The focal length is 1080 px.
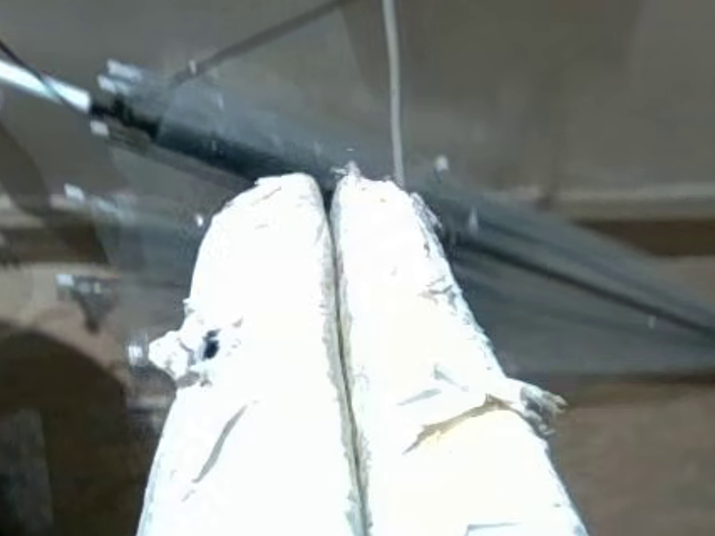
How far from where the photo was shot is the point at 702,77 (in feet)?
2.532

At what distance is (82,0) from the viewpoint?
2.293 ft

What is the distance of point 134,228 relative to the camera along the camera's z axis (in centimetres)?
78.5

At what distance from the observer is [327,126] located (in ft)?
2.597

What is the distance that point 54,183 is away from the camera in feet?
2.810

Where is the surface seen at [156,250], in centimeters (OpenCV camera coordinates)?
(-15.7, -1.2, 81.4)

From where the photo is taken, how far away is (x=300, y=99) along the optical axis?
0.775m

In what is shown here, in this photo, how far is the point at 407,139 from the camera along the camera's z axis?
0.821 meters

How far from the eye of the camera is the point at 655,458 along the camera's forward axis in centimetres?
82.6

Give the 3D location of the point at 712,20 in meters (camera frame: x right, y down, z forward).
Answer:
(0.224, -0.158, 0.725)

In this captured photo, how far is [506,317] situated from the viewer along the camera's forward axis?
824 millimetres
